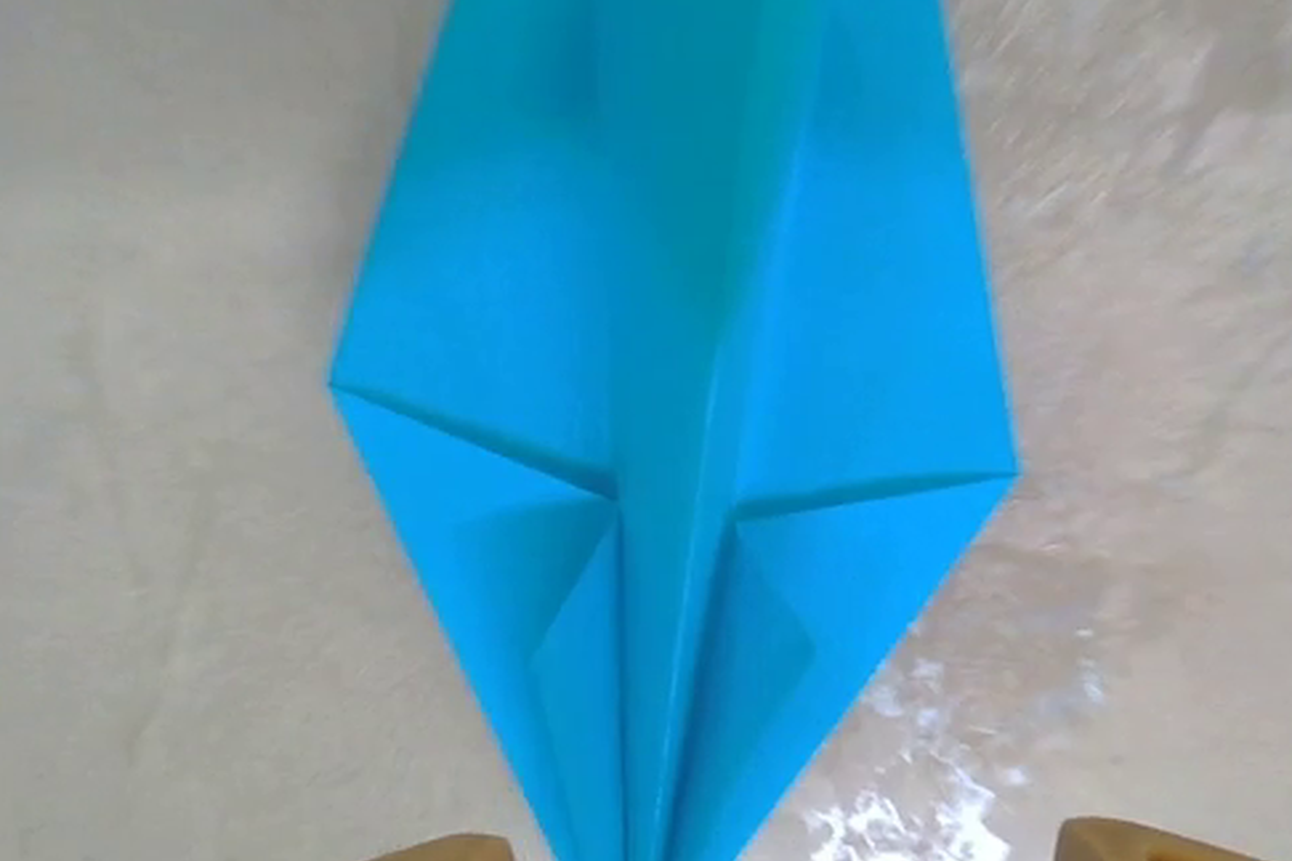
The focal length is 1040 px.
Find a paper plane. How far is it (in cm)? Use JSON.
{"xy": [673, 418], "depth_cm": 18.4}
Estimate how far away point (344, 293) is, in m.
0.193
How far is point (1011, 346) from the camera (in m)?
0.215
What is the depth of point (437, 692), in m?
0.203
